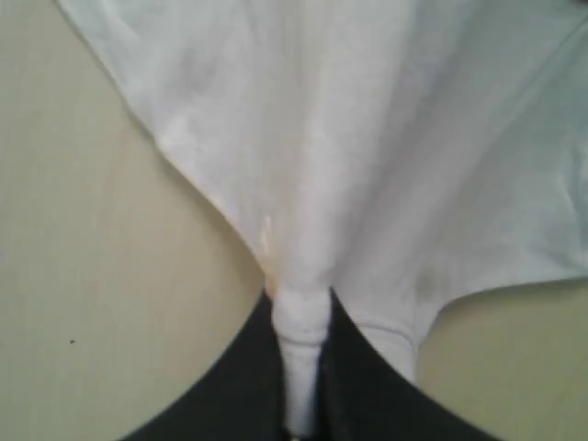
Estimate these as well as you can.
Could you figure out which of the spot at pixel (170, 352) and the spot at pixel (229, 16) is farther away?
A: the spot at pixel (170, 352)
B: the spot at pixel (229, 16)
A
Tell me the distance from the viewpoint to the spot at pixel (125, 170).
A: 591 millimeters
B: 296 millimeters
B
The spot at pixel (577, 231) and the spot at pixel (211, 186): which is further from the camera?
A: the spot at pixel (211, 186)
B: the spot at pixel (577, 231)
A
